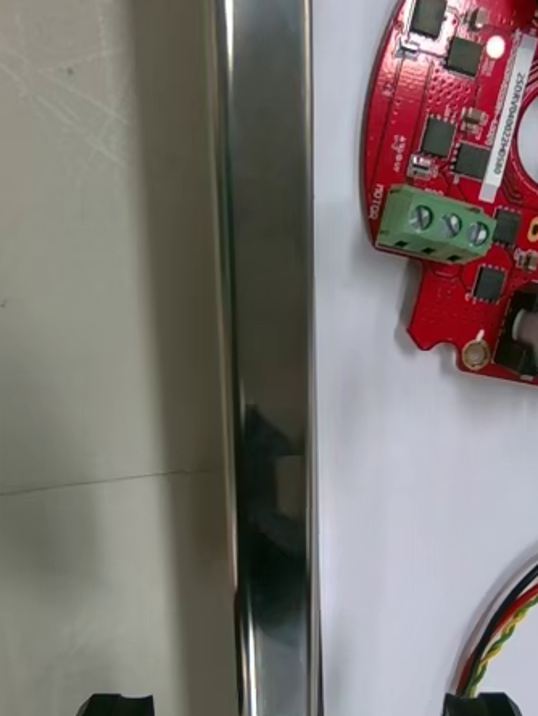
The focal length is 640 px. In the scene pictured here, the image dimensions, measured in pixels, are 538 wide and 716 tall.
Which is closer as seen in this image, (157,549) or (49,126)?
(49,126)

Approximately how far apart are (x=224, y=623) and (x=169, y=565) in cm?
1.9

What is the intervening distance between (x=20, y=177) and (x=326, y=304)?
0.055m

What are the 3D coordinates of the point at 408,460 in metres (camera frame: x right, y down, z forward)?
(0.030, 0.022, 0.134)

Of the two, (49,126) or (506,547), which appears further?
(506,547)

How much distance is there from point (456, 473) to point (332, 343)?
0.044 metres

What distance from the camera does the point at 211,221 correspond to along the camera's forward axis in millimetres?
110

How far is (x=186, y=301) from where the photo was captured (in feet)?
0.367

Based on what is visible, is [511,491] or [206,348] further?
[511,491]

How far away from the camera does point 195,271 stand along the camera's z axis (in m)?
0.111

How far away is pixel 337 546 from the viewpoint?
0.133 m

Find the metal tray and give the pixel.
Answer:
[269,213]

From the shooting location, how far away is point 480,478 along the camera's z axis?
141 millimetres

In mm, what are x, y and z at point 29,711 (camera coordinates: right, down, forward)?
(-47, 69, 120)

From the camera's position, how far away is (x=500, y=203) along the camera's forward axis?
0.113 metres

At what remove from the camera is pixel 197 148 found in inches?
4.20

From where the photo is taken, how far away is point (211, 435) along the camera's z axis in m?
0.119
